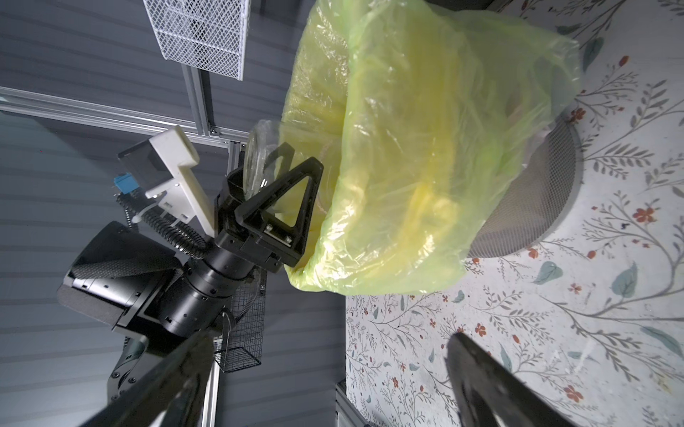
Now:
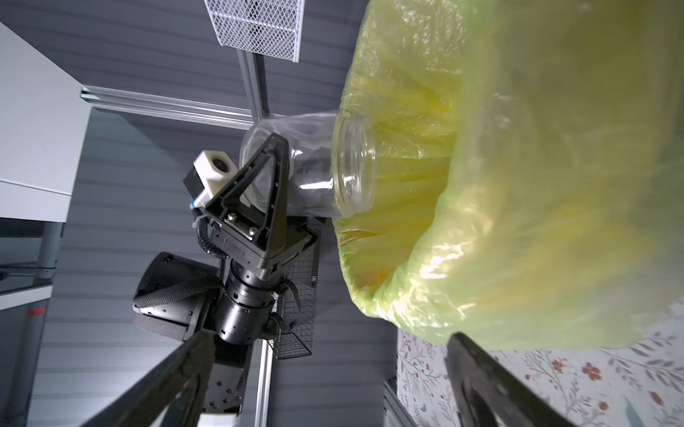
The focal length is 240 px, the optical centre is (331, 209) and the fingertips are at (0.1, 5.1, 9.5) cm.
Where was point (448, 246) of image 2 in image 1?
[341, 211]
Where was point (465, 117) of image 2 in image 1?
[346, 128]
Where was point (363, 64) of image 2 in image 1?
[299, 87]
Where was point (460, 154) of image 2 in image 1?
[343, 150]
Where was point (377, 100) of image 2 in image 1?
[312, 117]
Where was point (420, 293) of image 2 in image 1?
[330, 253]
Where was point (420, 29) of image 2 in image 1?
[339, 64]
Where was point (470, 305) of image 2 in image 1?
[361, 255]
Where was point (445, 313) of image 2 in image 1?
[347, 265]
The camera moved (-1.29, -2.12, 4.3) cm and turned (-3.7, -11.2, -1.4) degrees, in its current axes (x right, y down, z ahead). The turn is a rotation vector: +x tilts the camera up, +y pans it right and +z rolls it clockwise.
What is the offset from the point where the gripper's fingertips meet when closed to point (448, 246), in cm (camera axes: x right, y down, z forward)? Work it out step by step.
Same point in image 1: (341, 211)
Lens distortion: small
With the camera's turn undone = (341, 211) rotated by (3.7, 11.2, 1.4) degrees = (389, 196)
Shift in x = 389 - 448 = -59 px
Pixels from centre = 389 - 331 = 58 px
Depth = (focal length * move right - pixels from centre * move ahead) / shift = (240 * (-1.29) - 58 * 4.3) / (-59) = (-309.6 - 249.4) / (-59) = -559 / (-59) = 9.5 cm
Right of the camera = (x - centre x) * depth / focal length = (448 - 331) * 9.5 / 240 = 4.6 cm
Down from the camera = (y - centre y) * depth / focal length = (246 - 209) * 9.5 / 240 = 1.5 cm
Offset = (right, down, depth) - fingertips = (4.6, 1.5, 9.5) - (0.1, 5.1, 9.5) = (4.5, -3.6, 0.0) cm
Between the fingers? no
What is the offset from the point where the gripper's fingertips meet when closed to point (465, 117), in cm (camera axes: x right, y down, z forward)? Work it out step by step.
Same point in image 1: (346, 128)
Lens distortion: small
With the camera's turn undone = (346, 128) rotated by (3.7, 11.2, 1.4) degrees = (398, 108)
Shift in x = 398 - 465 = -67 px
Pixels from centre = 398 - 331 = 67 px
Depth = (focal length * move right - pixels from centre * move ahead) / shift = (240 * (-1.29) - 67 * 4.3) / (-67) = (-309.6 - 288.1) / (-67) = -597.7 / (-67) = 8.9 cm
Right of the camera ~ 5.0 cm
Down from the camera ~ -3.2 cm
Offset = (right, down, depth) - fingertips = (5.0, -3.2, 8.9) - (0.1, 5.1, 9.5) = (4.9, -8.3, -0.6) cm
Between the fingers? no
